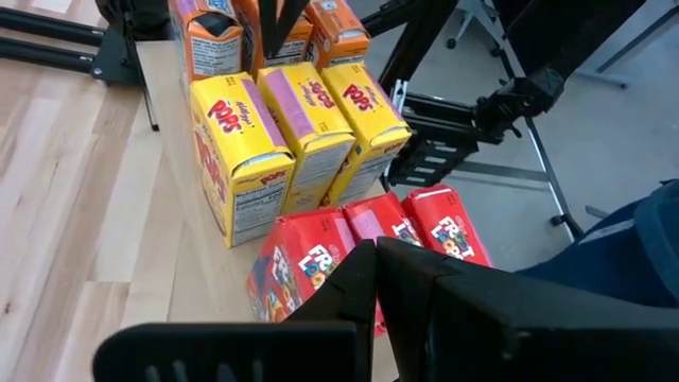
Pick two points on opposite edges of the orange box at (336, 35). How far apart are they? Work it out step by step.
Actual span ≈ 4.6 cm
Edges: (312, 35), (367, 35)
Span in the image = 367 - 312 = 55 px
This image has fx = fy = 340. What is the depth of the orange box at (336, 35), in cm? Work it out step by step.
Depth = focal length * actual span / span in the image = 340 * 4.6 / 55 = 28.4 cm
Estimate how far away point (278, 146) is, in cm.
21.5
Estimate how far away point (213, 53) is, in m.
0.250
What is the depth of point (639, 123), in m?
2.727
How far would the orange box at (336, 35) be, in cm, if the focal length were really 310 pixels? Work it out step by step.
Depth = focal length * actual span / span in the image = 310 * 4.6 / 55 = 25.9 cm
